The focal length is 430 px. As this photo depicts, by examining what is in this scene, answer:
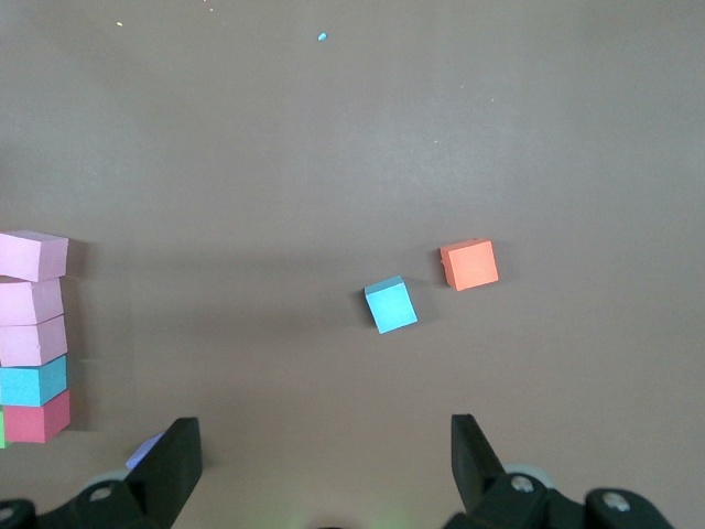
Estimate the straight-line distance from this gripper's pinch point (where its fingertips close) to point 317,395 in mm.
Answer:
553

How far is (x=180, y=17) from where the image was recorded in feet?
1.97

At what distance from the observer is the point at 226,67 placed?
61.3 centimetres

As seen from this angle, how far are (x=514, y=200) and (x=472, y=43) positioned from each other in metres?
0.23

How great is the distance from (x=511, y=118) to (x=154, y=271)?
0.59 metres

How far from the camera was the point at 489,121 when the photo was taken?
62.5cm

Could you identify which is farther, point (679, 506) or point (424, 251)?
point (679, 506)

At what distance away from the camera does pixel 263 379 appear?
2.262 feet

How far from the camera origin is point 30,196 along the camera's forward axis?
64.3 cm

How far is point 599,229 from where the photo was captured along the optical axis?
650 mm

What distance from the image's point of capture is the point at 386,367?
0.69m

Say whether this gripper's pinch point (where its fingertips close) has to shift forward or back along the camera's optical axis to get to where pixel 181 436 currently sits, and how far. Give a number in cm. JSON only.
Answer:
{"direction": "back", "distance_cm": 2.8}

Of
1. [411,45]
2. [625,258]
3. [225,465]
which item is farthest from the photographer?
[225,465]

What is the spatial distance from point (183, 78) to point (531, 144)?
52.0 cm

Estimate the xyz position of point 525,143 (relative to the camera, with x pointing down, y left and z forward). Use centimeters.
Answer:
(-18.2, -25.4, 63.0)

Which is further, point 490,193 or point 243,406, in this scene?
point 243,406

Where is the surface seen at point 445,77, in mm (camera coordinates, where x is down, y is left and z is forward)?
(-273, -131, 615)

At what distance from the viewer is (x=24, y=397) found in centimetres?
62.8

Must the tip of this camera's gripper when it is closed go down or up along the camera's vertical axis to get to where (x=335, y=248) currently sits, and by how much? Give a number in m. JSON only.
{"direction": "up", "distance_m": 0.087}

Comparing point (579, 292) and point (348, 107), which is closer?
point (348, 107)

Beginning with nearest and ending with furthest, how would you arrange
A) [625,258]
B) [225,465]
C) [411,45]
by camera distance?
[411,45] < [625,258] < [225,465]

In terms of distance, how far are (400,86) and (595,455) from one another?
2.224 feet

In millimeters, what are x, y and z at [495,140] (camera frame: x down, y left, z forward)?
(-186, -207, 629)

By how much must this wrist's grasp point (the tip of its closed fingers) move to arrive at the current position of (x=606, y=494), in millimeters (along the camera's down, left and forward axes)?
(-7, -69, -66)

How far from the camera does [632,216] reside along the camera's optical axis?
646mm

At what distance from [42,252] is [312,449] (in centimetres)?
50.6

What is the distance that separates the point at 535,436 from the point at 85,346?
753 millimetres
